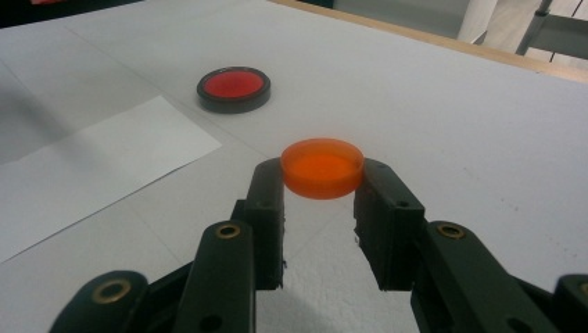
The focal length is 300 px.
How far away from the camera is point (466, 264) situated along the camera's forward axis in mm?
57

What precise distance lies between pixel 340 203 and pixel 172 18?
1.381ft

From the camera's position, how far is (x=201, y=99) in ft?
0.937

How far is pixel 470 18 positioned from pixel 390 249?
1726 millimetres

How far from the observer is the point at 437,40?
44.4 centimetres

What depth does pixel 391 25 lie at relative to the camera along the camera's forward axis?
501 mm

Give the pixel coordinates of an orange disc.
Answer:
(322, 167)

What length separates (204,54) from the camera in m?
0.360

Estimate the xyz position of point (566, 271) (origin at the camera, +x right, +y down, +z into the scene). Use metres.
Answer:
(0.142, 0.055, 0.156)

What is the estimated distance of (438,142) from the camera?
0.776 ft

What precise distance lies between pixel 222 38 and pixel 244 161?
0.823 ft

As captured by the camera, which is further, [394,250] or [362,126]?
[362,126]

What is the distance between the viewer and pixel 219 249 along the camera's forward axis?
0.062 meters

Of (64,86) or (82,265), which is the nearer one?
(82,265)

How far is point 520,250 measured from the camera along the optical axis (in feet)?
0.544

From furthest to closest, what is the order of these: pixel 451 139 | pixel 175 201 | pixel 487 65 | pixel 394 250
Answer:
pixel 487 65 → pixel 451 139 → pixel 175 201 → pixel 394 250

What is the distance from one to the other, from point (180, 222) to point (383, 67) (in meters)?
0.269

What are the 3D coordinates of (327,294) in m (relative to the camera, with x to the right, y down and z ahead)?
(0.017, 0.064, 0.148)
